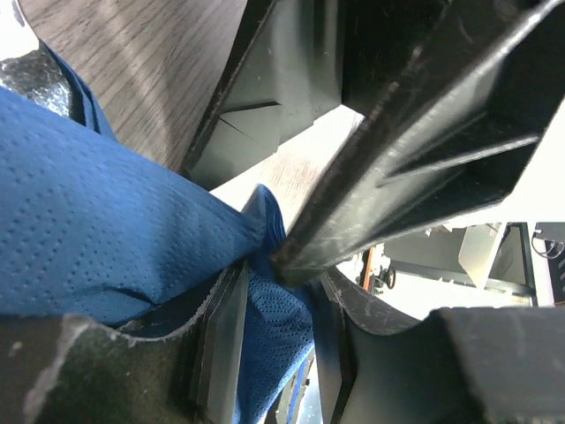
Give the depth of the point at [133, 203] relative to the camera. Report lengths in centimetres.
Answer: 8.4 cm
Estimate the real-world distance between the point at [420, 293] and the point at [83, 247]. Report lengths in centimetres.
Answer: 441.6 cm
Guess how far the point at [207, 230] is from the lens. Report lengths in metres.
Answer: 0.105 m
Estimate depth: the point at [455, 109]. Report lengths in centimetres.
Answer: 7.8 cm
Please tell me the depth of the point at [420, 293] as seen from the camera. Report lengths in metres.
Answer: 4.060 m
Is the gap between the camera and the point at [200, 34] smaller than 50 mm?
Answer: No
